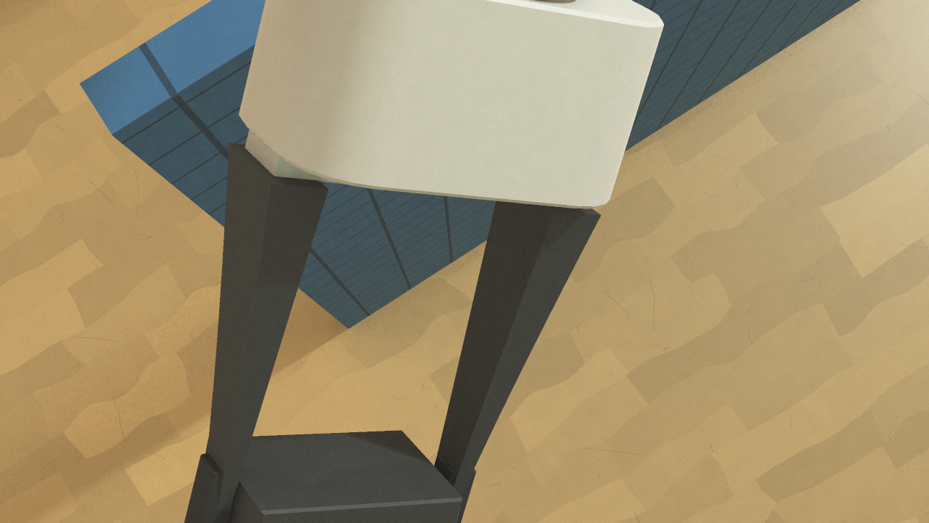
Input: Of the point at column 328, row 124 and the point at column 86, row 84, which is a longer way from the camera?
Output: point at column 86, row 84
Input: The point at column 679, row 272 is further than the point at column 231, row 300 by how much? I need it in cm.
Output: 116.6
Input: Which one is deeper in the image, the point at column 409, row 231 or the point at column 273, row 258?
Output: point at column 409, row 231
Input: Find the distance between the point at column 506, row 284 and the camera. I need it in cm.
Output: 47.6
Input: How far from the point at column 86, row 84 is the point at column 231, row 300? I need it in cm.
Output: 13.2
